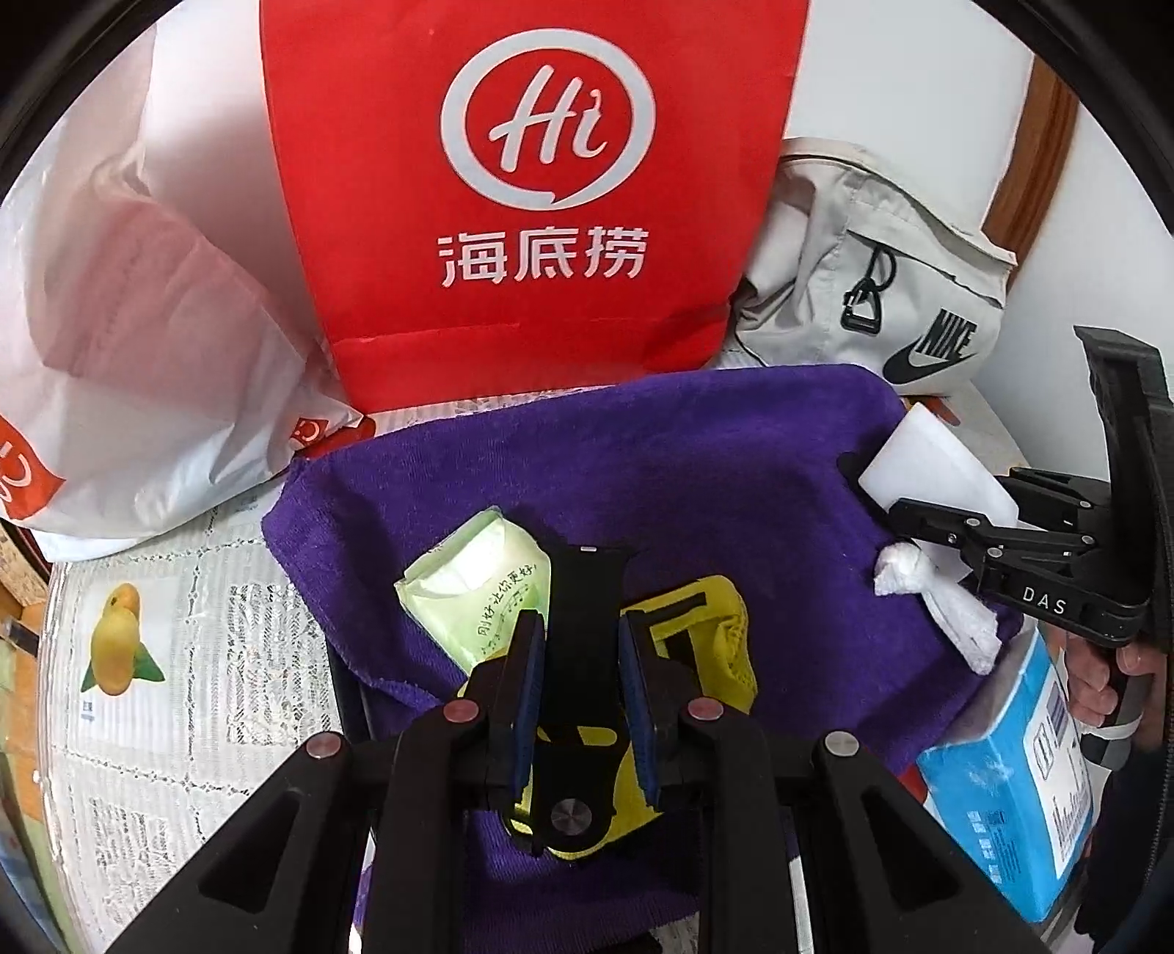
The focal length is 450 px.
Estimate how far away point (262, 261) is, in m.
0.156
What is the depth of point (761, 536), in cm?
21.3
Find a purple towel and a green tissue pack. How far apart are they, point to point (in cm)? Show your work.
Purple towel: at (660, 456), depth ≈ 23.0 cm
Green tissue pack: at (478, 587), depth ≈ 15.4 cm
Difference in the image plane ≈ 9.5 cm
Depth difference = 23.0 − 15.4 = 7.6 cm
Straight-line distance = √(difference in the image plane² + depth difference²) = √(9.5² + 7.6²) = 12.2 cm
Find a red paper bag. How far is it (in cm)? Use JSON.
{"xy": [513, 183], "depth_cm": 14.8}
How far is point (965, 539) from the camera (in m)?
0.143
